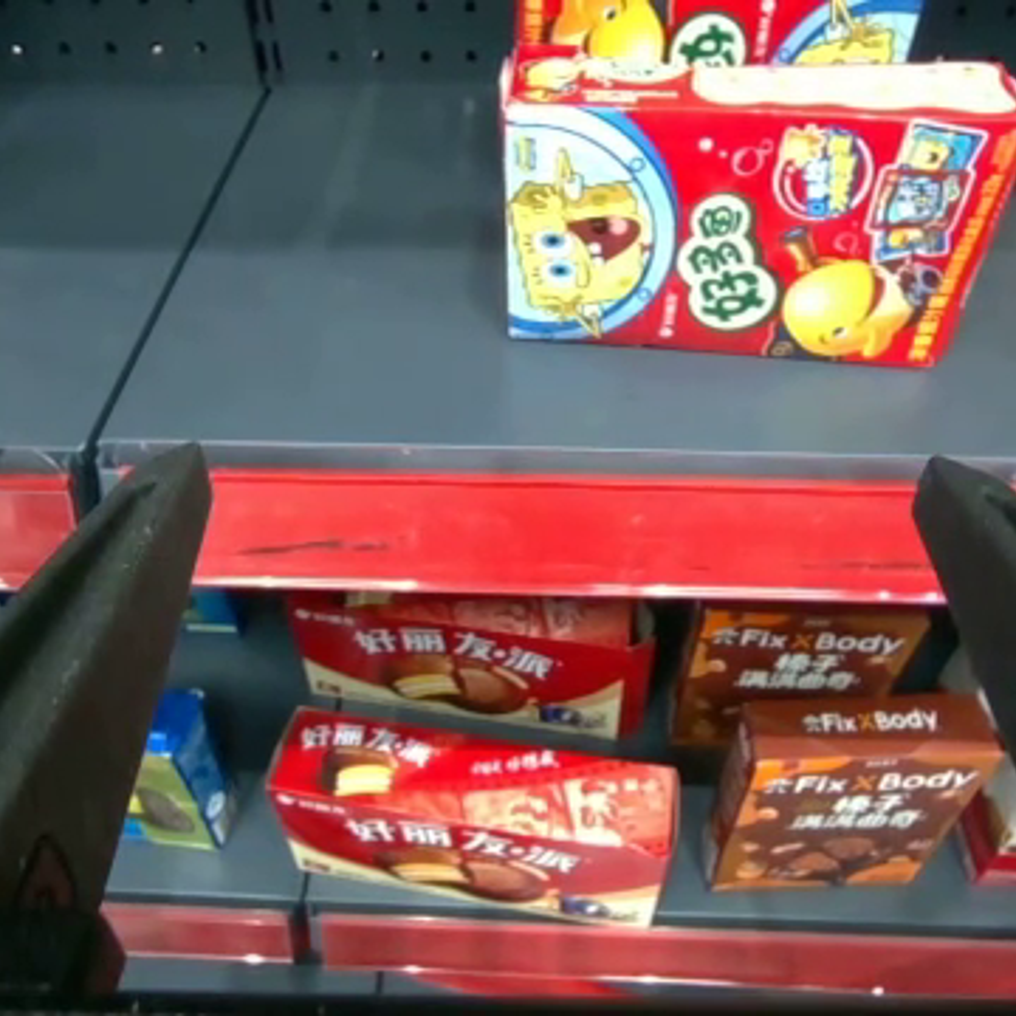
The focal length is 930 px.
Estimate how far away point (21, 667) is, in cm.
8.4
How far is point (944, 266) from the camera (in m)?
0.31
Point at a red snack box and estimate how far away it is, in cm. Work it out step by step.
Location: (763, 198)
Endpoints: (505, 197), (996, 216)
Span in the image = √((996 − 505)² + (216 − 197)²) = 491 px
True span ≈ 16.0 cm
Depth = focal length × true span / span in the image = 930 × 16.0 / 491 = 30.3 cm
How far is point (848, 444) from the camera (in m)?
0.31
